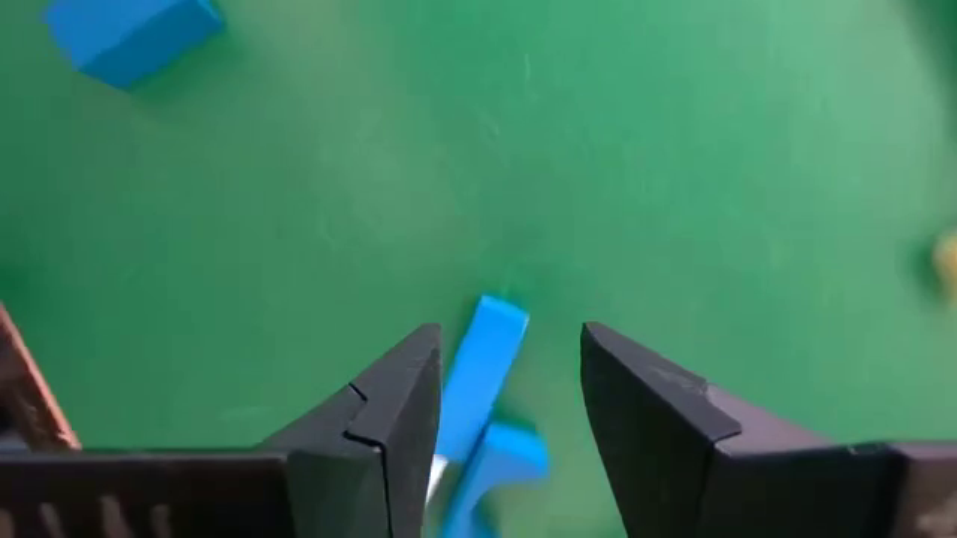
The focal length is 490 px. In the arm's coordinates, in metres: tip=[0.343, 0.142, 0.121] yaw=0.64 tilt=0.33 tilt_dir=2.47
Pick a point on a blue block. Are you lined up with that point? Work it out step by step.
Blue block: at (121, 38)
Where the gripper would land: (523, 295)
Error right in the image ≈ -0.169 m
Error up in the image ≈ 0.112 m
Image right, in the arm's axes = (cos(yaw), sin(yaw)) = (cos(0.64), sin(0.64)) = (0.802, 0.597)
Image up, in the arm's axes = (-sin(yaw), cos(yaw)) = (-0.597, 0.802)
Move = error right * image right + error up * image up = -0.169 * (0.802, 0.597) + 0.112 * (-0.597, 0.802) = (-0.202, -0.011) m
New position = tip + move = (0.343, 0.142) + (-0.202, -0.011) = (0.141, 0.131) m
Length of the move = sqrt((-0.202)^2 + (-0.011)^2) = 0.202 m
Lined up (within 0.02 m)? 0.202 >= 0.02, so no
